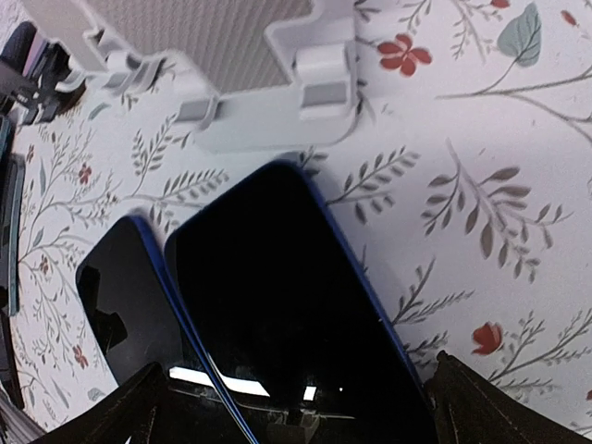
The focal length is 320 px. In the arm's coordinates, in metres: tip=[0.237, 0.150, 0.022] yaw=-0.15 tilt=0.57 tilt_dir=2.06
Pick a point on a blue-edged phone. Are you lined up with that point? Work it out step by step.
Blue-edged phone: at (277, 304)
Where the gripper would land: (310, 369)
Error right in the image ≈ -0.011 m
Error up in the image ≈ 0.023 m
Image right, in the arm's axes = (cos(yaw), sin(yaw)) = (cos(-0.15), sin(-0.15)) = (0.989, -0.149)
Image up, in the arm's axes = (-sin(yaw), cos(yaw)) = (0.149, 0.989)
Move = error right × image right + error up × image up = -0.011 × (0.989, -0.149) + 0.023 × (0.149, 0.989) = (-0.007, 0.024) m
New position = tip + move = (0.237, 0.150) + (-0.007, 0.024) = (0.230, 0.174) m
Distance to move = √((-0.007)² + 0.024²) = 0.025 m
Lined up (within 0.02 m)? 0.025 ≥ 0.02, so no
